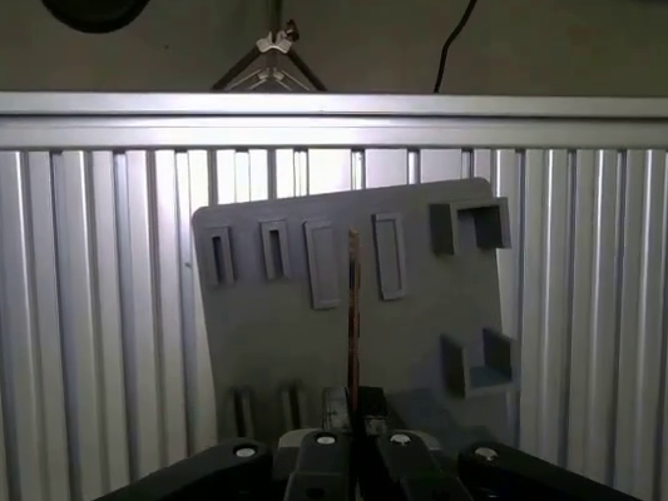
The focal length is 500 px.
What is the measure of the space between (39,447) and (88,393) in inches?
1.95

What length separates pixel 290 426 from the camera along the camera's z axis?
325 mm

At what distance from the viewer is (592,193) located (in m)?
0.372

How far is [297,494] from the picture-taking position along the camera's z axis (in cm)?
9.0

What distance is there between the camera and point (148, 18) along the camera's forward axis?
106.3 centimetres

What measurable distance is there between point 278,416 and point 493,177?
22.6 centimetres

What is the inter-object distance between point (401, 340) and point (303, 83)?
2.101 feet

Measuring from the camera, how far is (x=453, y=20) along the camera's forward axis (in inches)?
45.84

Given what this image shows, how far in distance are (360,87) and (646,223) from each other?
2.812 feet

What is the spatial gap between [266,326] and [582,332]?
9.32 inches

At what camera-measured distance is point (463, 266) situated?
0.353m

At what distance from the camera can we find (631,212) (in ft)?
1.239

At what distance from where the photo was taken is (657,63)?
129.6 centimetres

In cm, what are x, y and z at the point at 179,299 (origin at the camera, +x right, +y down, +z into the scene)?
(-10.4, 3.3, 32.9)

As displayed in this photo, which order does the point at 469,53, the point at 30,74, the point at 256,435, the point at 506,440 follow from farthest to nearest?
the point at 469,53, the point at 30,74, the point at 506,440, the point at 256,435

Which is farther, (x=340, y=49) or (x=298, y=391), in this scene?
(x=340, y=49)

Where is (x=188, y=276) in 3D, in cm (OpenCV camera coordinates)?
(-9.8, 1.7, 32.9)

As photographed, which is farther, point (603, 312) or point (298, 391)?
point (603, 312)

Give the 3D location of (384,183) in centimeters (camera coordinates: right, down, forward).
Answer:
(3.4, -4.6, 34.5)

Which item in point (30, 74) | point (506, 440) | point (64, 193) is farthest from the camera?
point (30, 74)

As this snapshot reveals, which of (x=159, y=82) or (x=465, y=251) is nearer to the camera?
(x=465, y=251)

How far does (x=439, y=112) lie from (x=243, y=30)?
88.9 centimetres

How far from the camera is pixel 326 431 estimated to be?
0.410ft
